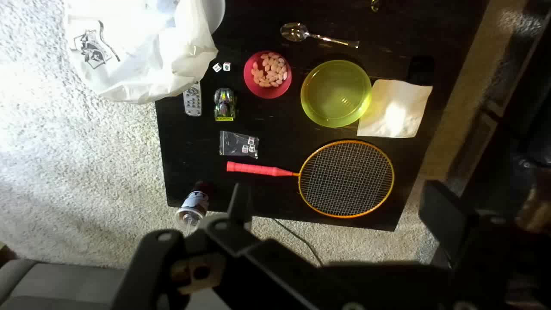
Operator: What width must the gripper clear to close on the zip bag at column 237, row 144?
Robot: 7.3 cm
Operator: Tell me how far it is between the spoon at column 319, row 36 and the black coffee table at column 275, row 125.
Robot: 26.7 cm
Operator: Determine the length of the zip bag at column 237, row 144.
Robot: 11.5 cm
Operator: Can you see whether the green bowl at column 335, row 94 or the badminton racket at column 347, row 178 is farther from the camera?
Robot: the badminton racket
